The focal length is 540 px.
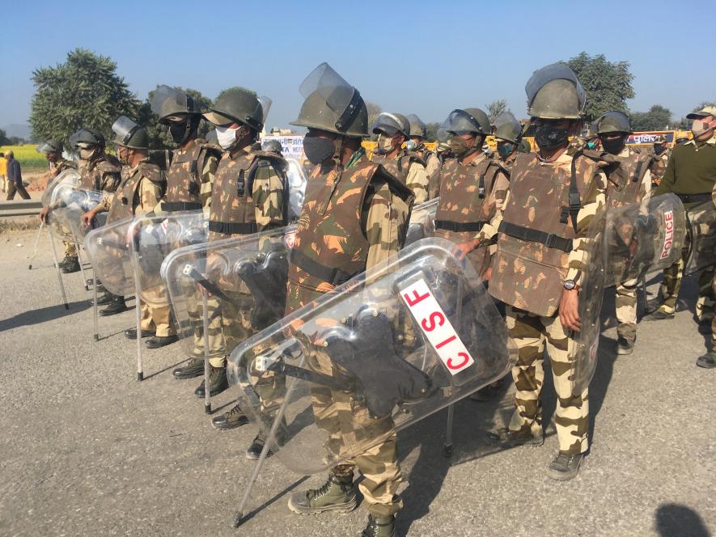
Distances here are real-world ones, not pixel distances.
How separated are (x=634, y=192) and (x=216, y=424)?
4.68 m

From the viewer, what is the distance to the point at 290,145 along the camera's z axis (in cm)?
1476

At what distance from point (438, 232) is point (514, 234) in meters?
1.54

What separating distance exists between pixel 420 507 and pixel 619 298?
11.7 feet

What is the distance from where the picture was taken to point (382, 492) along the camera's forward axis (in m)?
2.71

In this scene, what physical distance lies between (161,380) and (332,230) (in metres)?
3.19

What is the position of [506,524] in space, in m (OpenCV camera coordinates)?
(0.82, 1.42, 2.97)

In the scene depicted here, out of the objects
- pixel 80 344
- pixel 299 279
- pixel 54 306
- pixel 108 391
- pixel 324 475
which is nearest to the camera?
pixel 299 279

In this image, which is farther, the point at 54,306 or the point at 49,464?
the point at 54,306

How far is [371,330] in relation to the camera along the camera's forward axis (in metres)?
2.42

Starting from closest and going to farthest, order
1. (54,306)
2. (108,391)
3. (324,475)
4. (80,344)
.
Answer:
(324,475)
(108,391)
(80,344)
(54,306)

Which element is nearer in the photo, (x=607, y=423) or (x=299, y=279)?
(x=299, y=279)

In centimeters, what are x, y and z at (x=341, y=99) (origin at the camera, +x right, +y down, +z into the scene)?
(-8, -87, 279)

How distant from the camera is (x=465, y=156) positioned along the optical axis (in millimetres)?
4844

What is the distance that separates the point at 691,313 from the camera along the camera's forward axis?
6629 mm

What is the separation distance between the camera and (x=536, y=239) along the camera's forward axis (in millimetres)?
3305

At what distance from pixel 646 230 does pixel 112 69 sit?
25012 mm

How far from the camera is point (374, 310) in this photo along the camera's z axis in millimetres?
2434

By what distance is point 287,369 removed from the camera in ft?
8.18

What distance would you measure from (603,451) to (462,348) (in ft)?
6.33

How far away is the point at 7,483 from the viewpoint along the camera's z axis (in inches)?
138

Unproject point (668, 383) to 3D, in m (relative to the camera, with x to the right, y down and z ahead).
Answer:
(2.70, 1.00, 4.68)

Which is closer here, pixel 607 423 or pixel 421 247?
pixel 421 247
